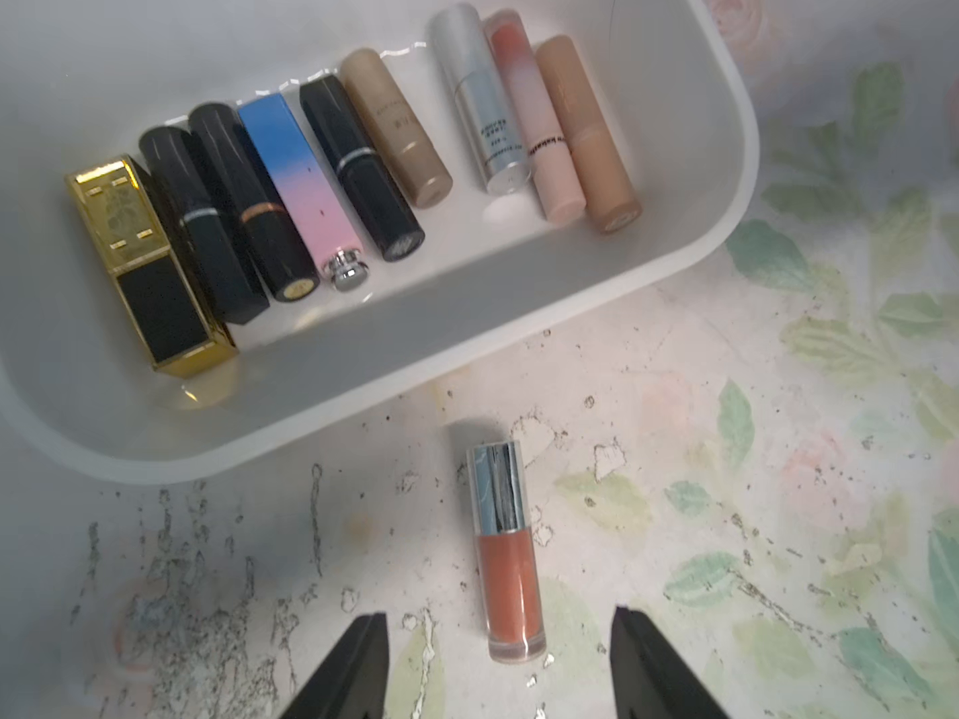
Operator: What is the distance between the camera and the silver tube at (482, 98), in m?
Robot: 0.199
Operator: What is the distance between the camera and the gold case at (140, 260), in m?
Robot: 0.165
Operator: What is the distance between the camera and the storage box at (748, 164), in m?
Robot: 0.157
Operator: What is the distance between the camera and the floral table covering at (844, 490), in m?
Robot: 0.211
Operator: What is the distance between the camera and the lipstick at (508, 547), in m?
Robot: 0.171
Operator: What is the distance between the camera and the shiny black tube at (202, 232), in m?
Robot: 0.172
